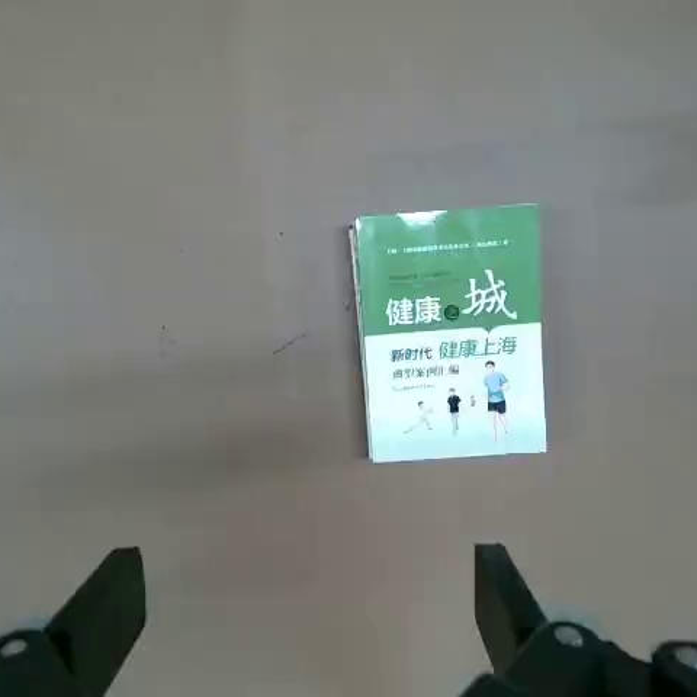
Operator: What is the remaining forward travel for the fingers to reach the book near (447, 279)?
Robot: Something like 39.2cm.
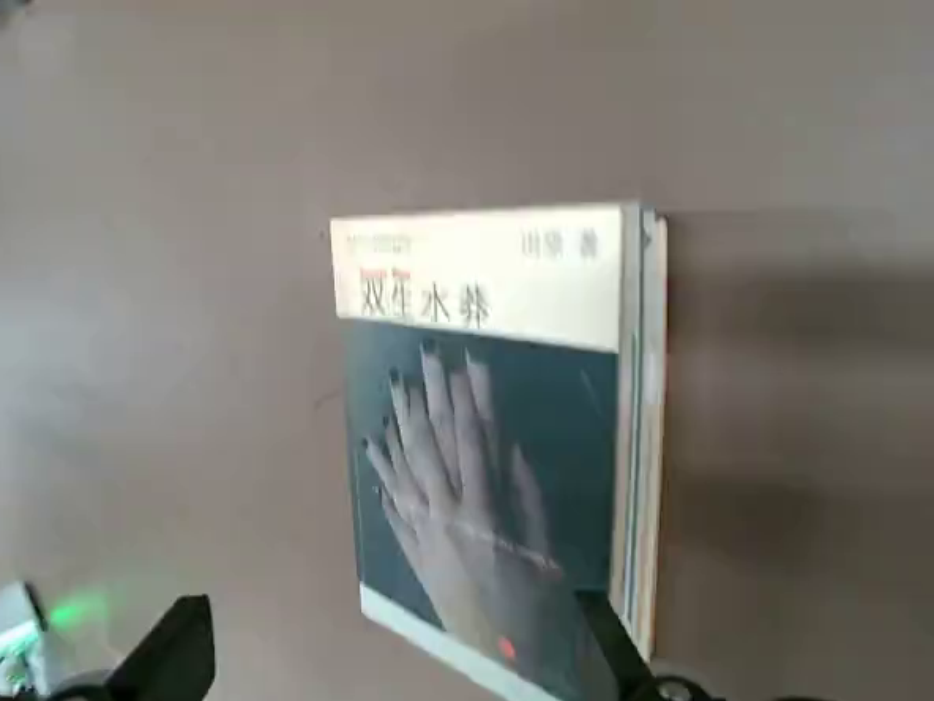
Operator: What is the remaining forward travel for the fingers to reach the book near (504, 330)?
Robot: Something like 10.4cm.
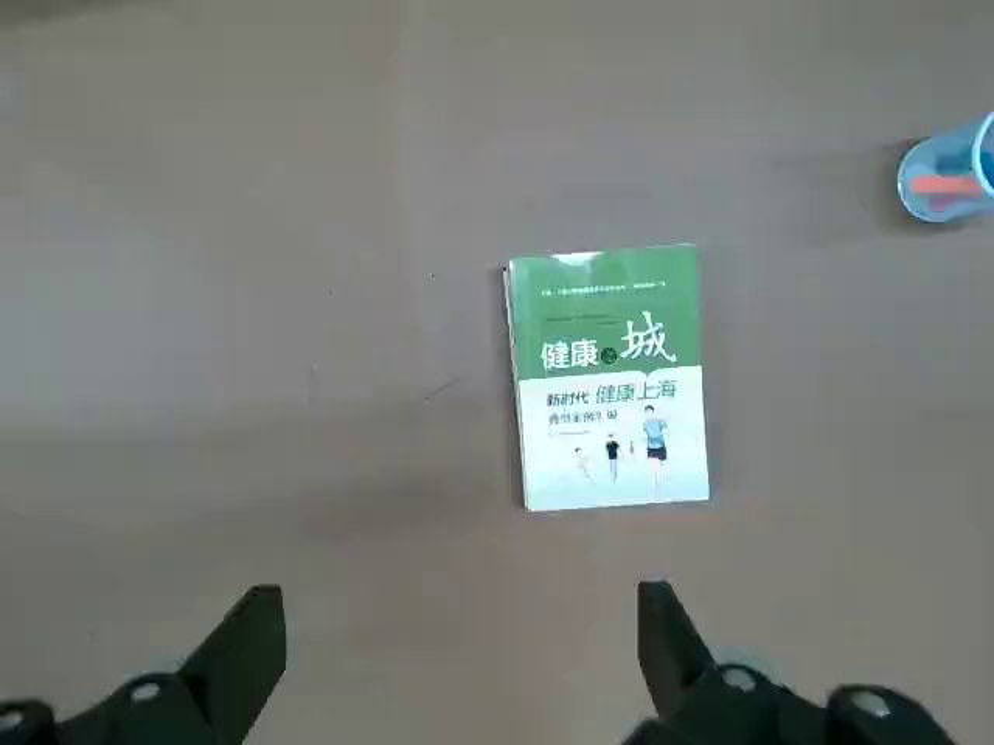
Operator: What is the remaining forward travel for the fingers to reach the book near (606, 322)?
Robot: Something like 41.2cm.
